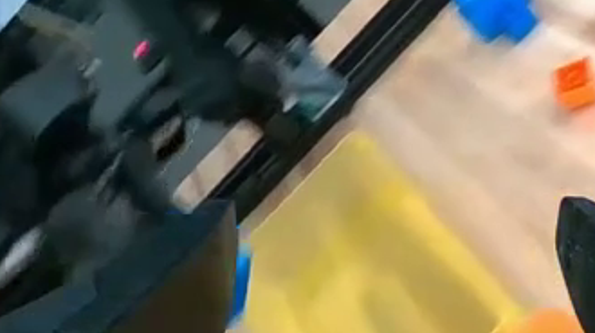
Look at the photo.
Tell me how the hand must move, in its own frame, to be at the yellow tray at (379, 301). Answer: Right 1.5 centimeters / down 27.0 centimeters / forward 32.8 centimeters.
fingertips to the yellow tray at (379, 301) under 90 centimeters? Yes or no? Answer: Yes.
